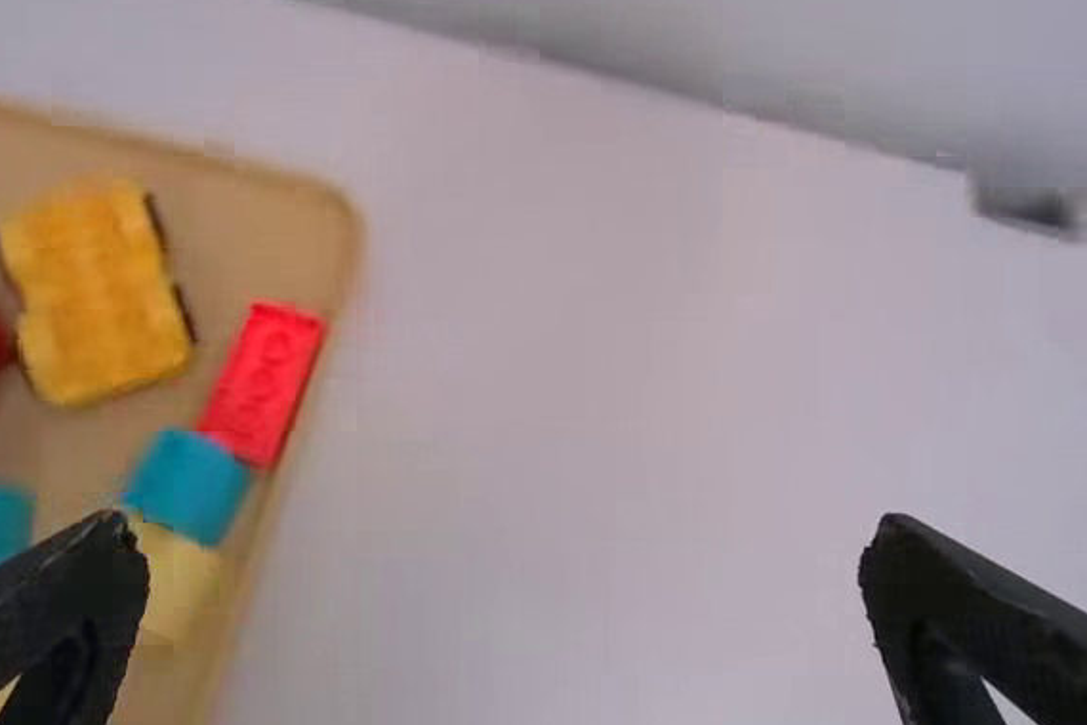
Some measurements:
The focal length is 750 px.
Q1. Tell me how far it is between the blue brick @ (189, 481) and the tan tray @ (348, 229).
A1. 14.1 centimeters.

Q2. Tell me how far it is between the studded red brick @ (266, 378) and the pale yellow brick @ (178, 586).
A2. 8.4 centimeters.

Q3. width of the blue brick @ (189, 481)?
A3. 4.1 centimeters.

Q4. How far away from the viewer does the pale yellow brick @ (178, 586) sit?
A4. 26.6 centimeters.

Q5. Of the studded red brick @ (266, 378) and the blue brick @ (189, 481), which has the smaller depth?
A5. The blue brick.

